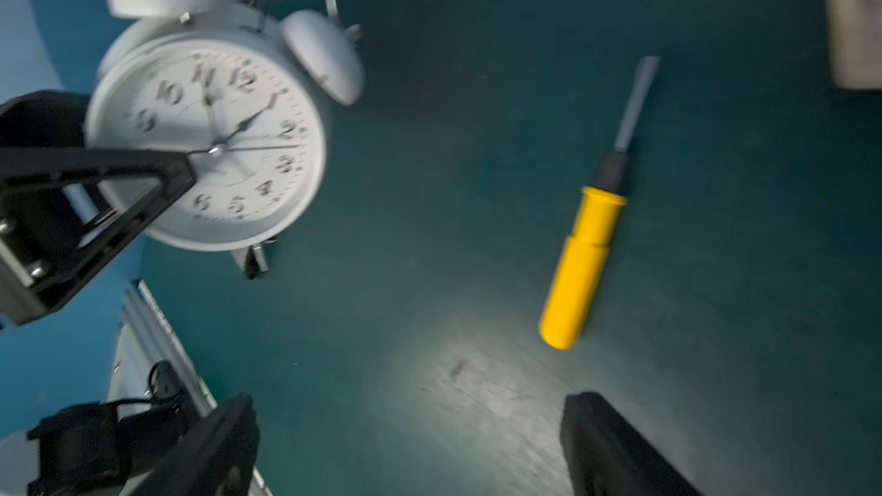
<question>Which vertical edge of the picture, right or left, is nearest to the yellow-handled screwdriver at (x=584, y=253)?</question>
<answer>right</answer>
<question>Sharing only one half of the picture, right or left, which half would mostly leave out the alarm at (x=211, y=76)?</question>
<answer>right</answer>
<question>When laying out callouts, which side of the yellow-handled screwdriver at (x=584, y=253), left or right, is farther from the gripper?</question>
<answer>right</answer>
